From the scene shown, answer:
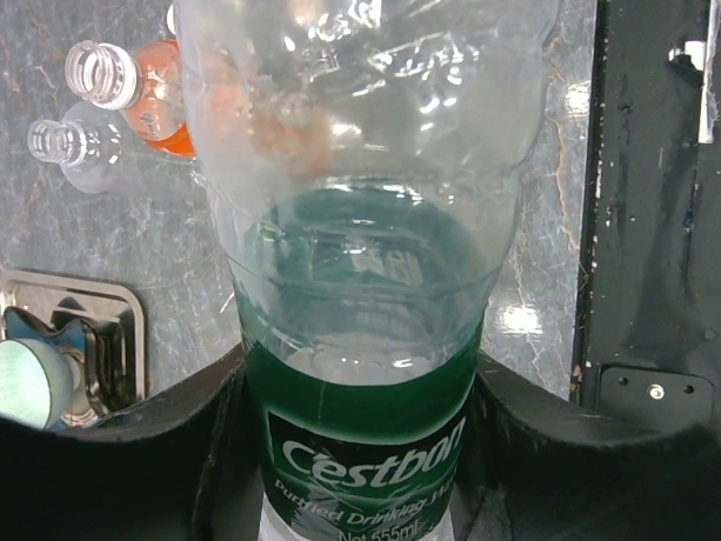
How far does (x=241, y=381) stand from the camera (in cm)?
9.4

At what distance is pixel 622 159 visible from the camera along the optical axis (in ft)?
1.061

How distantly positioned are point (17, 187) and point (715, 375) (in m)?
0.751

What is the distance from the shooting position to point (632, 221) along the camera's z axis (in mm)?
325

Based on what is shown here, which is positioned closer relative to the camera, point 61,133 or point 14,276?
point 61,133

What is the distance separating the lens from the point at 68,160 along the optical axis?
31.2 centimetres

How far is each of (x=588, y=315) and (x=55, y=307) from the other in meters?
0.595

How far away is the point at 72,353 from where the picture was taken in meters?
0.519

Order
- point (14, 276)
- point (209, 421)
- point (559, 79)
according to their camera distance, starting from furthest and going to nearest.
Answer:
point (14, 276)
point (559, 79)
point (209, 421)

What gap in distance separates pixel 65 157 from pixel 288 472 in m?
0.315

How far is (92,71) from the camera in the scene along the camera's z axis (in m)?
0.223

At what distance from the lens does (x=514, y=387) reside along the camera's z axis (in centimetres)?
8.8

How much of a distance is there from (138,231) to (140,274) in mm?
48

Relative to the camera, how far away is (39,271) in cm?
57.9

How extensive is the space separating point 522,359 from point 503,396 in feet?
1.000

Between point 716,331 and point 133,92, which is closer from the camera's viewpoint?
point 133,92

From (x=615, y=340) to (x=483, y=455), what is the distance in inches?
13.51

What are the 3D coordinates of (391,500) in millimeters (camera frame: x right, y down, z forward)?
(6, 45, 89)

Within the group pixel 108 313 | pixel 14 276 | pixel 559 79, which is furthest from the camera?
pixel 14 276

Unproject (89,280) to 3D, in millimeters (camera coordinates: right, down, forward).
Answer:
(-321, 12, 544)

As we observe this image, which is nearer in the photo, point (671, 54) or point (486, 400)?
point (486, 400)

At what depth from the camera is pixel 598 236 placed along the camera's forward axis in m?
0.335

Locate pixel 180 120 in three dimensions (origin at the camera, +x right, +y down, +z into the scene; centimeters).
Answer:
(-9.8, -8.2, 25.0)
